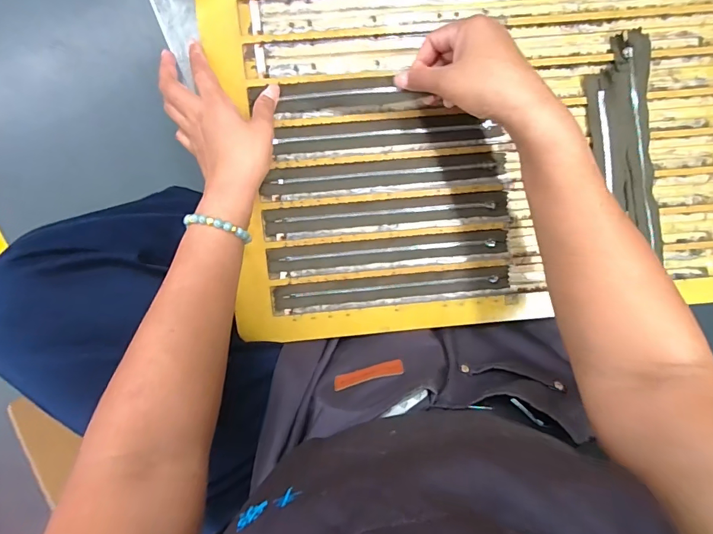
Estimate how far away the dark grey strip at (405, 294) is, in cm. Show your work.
Edges: (273, 301), (508, 279)
True span: about 25.9 cm
Span in the image = sqrt((508 - 273)^2 + (301 - 279)^2) = 236 px
Focal length: about 410 px
Depth = focal length * true span / span in the image = 410 * 25.9 / 236 = 45.0 cm
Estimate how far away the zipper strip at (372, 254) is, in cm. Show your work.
Edges: (267, 265), (507, 242)
True span: about 26.1 cm
Span in the image = sqrt((507 - 267)^2 + (265 - 242)^2) = 241 px
Depth = focal length * true span / span in the image = 410 * 26.1 / 241 = 44.4 cm
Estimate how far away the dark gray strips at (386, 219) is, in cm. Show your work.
Edges: (263, 227), (507, 203)
True span: about 26.1 cm
Span in the image = sqrt((507 - 263)^2 + (227 - 203)^2) = 245 px
Depth = focal length * true span / span in the image = 410 * 26.1 / 245 = 43.7 cm
